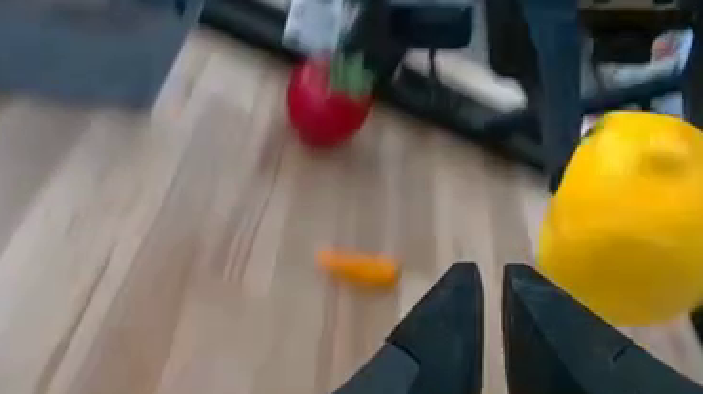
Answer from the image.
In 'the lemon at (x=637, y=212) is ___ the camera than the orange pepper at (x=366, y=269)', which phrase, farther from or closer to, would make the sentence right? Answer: Closer to.
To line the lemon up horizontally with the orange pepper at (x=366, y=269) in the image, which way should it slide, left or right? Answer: Left.
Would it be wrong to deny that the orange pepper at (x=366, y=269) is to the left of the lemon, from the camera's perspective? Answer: Yes.
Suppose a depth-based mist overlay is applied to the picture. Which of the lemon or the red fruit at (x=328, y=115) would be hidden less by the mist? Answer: The lemon.
